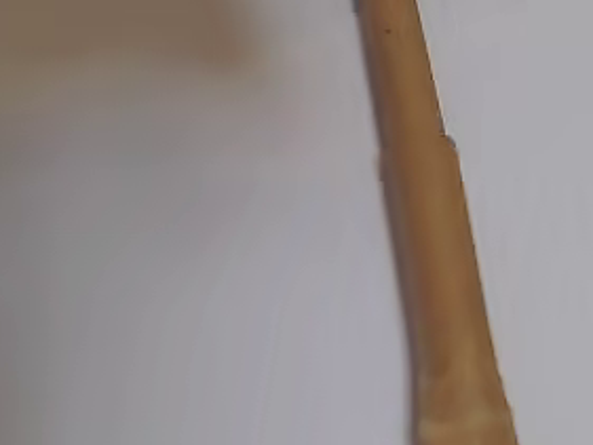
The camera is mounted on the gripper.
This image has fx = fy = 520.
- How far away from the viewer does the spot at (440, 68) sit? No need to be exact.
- About 15 cm.
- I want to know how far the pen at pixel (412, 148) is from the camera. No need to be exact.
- About 14 cm.
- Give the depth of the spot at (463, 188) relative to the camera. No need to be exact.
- About 15 cm.
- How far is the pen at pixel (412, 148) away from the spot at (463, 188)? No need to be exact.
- About 2 cm.
